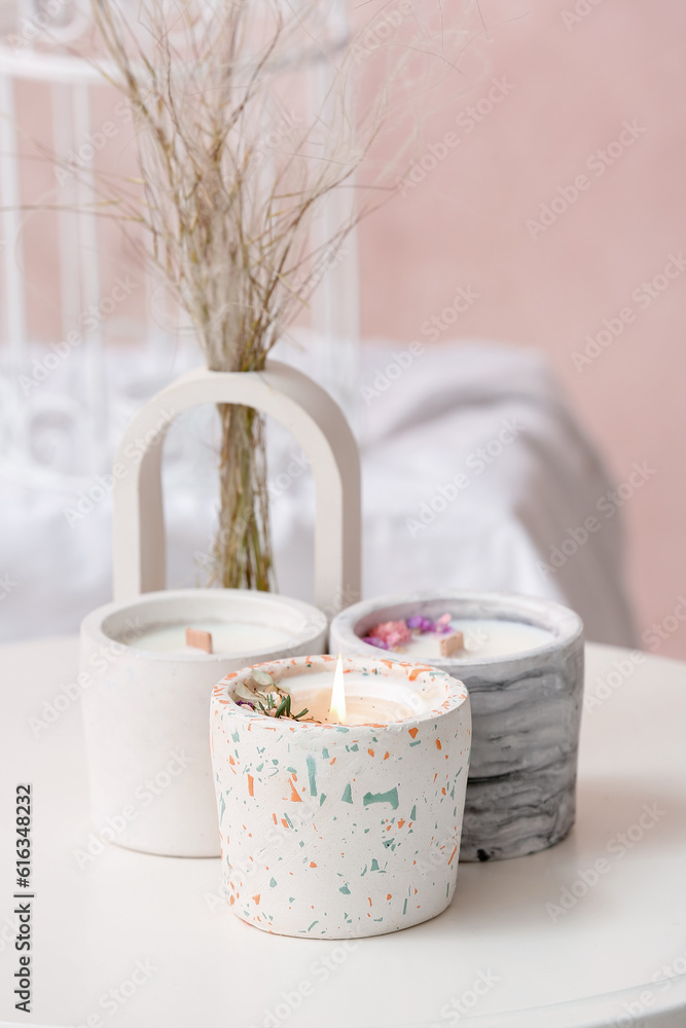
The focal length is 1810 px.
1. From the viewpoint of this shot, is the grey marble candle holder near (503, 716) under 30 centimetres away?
no
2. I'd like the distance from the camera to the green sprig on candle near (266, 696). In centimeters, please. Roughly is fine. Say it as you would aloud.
sixty-four centimetres
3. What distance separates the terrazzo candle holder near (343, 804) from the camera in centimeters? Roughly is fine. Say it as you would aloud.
sixty centimetres
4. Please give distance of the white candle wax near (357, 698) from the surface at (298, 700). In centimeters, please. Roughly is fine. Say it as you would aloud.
two centimetres
